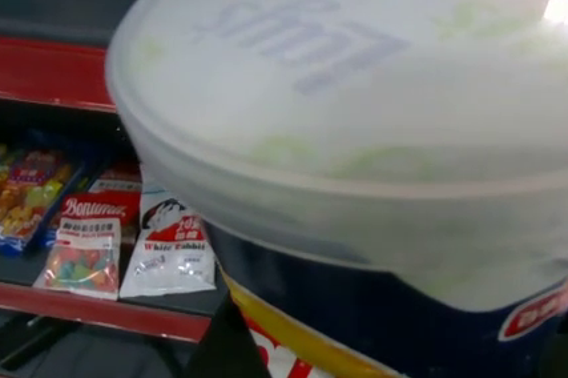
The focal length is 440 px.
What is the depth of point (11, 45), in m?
0.286
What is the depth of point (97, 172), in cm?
75.2
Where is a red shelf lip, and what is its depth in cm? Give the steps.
Pixel: (5, 68)
Opposite edges: (15, 99), (22, 41)
Apparent size = √((22 - 15)² + (99 - 41)²) = 58 px
Physical size ≈ 4.0 cm
Depth = focal length · physical size / apparent size = 440 · 4.0 / 58 = 30.3 cm
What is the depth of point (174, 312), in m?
0.613
